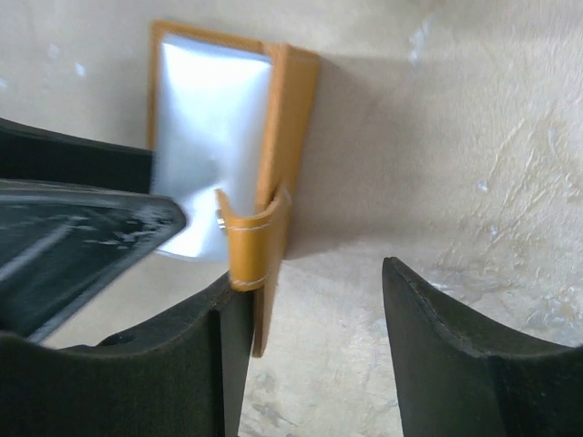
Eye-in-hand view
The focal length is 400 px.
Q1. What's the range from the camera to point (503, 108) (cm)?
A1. approx. 14.6 cm

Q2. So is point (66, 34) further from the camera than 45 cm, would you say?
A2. no

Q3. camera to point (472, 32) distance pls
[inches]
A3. approx. 5.7 in

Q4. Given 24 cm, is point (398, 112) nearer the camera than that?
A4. yes

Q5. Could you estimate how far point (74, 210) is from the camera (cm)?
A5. approx. 13.2 cm

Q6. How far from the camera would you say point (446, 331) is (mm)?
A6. approx. 76 mm

